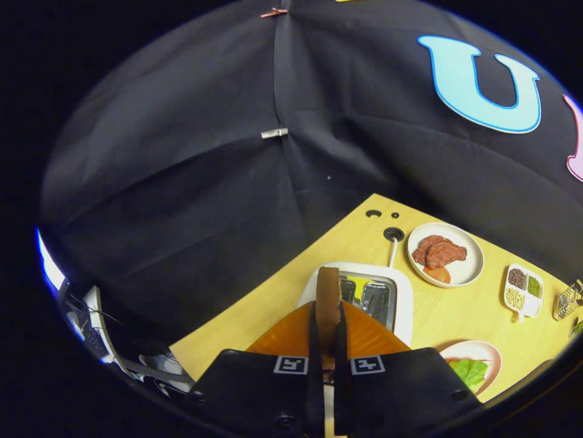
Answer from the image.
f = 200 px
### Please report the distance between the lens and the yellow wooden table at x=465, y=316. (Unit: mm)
234 millimetres

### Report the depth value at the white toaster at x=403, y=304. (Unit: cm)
16.7 centimetres

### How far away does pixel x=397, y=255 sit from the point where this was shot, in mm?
408 millimetres

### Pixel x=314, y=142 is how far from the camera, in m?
0.676 metres

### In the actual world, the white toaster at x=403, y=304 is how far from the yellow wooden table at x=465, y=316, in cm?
26.0 centimetres

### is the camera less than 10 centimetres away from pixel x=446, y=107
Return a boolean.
false

